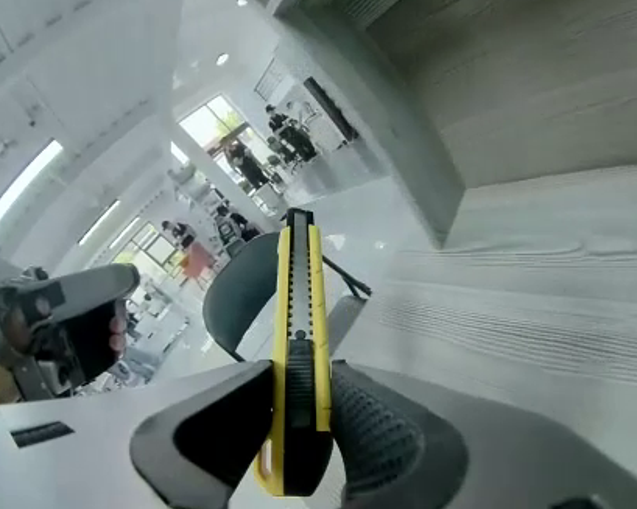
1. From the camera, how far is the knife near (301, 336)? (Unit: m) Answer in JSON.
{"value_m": 0.110}
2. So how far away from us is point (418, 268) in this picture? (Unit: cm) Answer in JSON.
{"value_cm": 32.0}
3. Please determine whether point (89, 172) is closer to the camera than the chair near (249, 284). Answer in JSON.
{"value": false}
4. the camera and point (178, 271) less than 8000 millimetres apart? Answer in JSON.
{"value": true}
